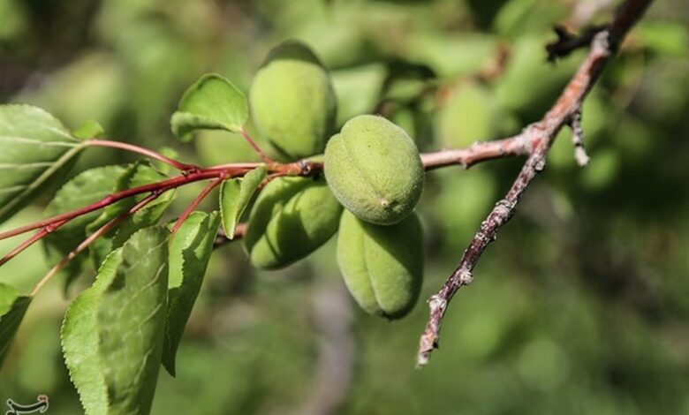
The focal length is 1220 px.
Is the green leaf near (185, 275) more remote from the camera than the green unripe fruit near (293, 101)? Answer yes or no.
No.
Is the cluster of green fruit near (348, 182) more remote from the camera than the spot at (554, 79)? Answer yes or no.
No.
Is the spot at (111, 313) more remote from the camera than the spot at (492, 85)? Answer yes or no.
No.
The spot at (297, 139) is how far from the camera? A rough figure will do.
386 mm.
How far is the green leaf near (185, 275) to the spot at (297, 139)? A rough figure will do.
74 mm.
